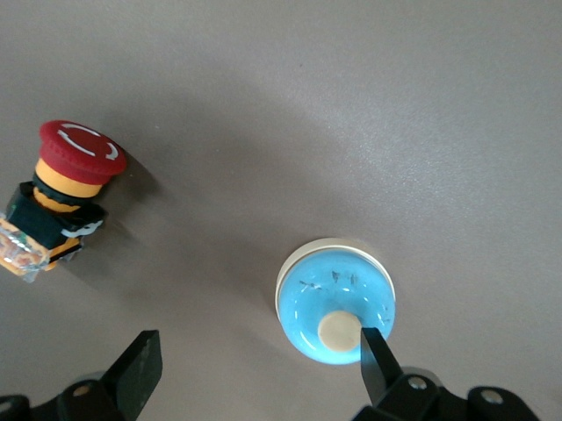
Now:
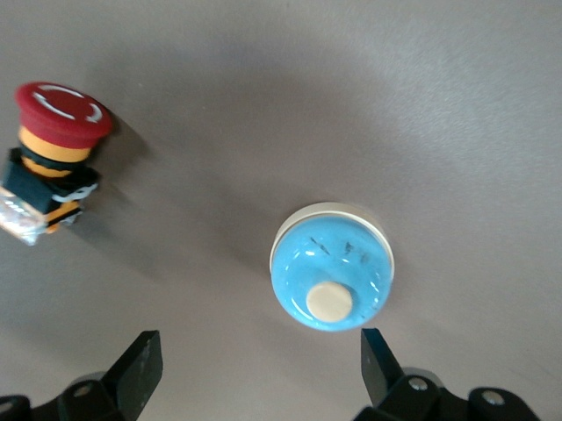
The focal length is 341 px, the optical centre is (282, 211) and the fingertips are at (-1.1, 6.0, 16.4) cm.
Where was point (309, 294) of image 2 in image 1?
[320, 325]
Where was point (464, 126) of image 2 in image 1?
[453, 175]
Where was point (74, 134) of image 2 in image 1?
[91, 170]
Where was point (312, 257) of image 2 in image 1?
[319, 289]
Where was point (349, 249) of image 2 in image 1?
[354, 279]
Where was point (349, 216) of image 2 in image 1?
[353, 249]
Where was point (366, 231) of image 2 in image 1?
[369, 263]
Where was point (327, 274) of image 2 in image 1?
[335, 304]
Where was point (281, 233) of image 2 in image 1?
[287, 268]
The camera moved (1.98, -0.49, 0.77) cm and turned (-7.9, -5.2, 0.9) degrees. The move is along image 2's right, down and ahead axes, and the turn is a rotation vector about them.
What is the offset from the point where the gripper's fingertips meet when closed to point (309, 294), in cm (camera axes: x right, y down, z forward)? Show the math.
In image 1: (320, 325)
Lens distortion: small
Corrected for the turn = (320, 325) rotated by (7.9, 5.2, -0.9) degrees = (351, 275)
Disparity in x = 351 − 309 = 42 px
Pixels from centre = 351 − 282 = 69 px
Depth = (focal length × move right − pixels from centre × move ahead) / disparity = (341 × 1.98 − 69 × 0.77) / 42 = (675.18 − 53.13) / 42 = 622.05 / 42 = 14.8 cm
Right of the camera = (x − centre x) × depth / focal length = (309 − 282) × 14.8 / 341 = 1.2 cm
Down from the camera = (y − centre y) × depth / focal length = (294 − 211) × 14.8 / 341 = 3.6 cm
Offset = (right, down, depth) − fingertips = (1.2, 3.6, 14.8) − (-1.1, 6.0, 16.4) = (2.3, -2.4, -1.6) cm
Between the fingers? no
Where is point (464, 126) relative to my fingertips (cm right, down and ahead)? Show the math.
In image 1: (453, 175)
Lens distortion: small
Corrected for the turn = (453, 175) rotated by (7.9, 5.2, -0.9) degrees = (498, 120)
Disparity in x = 498 − 464 = 34 px
Pixels from centre = 498 − 282 = 216 px
Depth = (focal length × move right − pixels from centre × move ahead) / disparity = (341 × 1.98 − 216 × 0.77) / 34 = (675.18 − 166.32) / 34 = 508.86 / 34 = 15.0 cm
Right of the camera = (x − centre x) × depth / focal length = (464 − 282) × 15.0 / 341 = 8.0 cm
Down from the camera = (y − centre y) × depth / focal length = (126 − 211) × 15.0 / 341 = -3.7 cm
Offset = (right, down, depth) − fingertips = (8.0, -3.7, 15.0) − (-1.1, 6.0, 16.4) = (9.1, -9.7, -1.4) cm
Between the fingers? no
